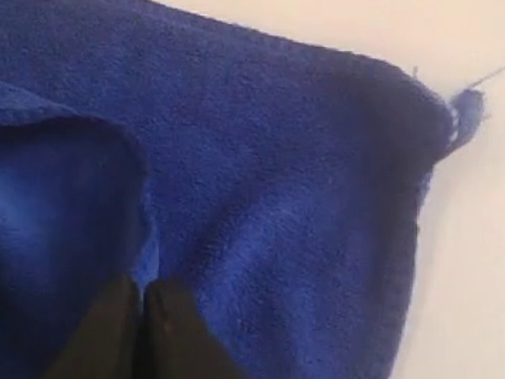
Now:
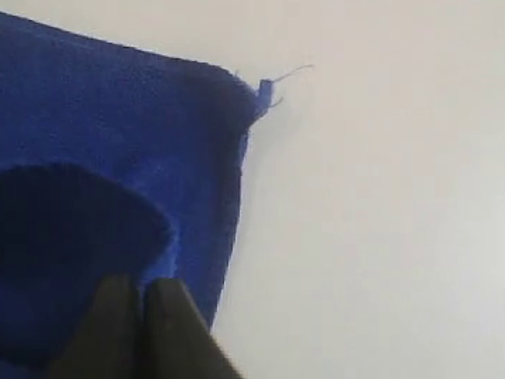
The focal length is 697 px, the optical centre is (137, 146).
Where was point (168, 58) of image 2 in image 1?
[304, 46]
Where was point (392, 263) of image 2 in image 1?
out of view
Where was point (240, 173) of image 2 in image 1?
[415, 231]
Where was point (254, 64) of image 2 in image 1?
[435, 57]
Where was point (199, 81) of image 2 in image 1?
[352, 83]
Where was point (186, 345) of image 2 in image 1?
on the gripper
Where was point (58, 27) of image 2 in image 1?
out of view
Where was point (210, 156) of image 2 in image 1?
[367, 199]
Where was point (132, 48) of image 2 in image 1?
[252, 31]
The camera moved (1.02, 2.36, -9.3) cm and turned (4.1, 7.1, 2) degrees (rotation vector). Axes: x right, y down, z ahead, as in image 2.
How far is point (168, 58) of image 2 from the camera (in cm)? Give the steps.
In image 1: (304, 46)
Lens distortion: small
With the camera's turn undone = (304, 46) rotated by (-4.1, -7.1, -2) degrees = (211, 94)
Parallax in x = 211 - 168 = 43 px
Pixels from centre = 211 - 137 = 74 px
Depth = (focal length · move right - pixels from centre · move ahead) / parallax = (697 · 1.02 - 74 · (-9.3)) / 43 = (710.94 - (-688.2)) / 43 = 1399.14 / 43 = 32.5 cm
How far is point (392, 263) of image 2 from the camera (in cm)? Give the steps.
In image 1: out of view, so can't triangulate
Estimated depth ≈ 28.6 cm
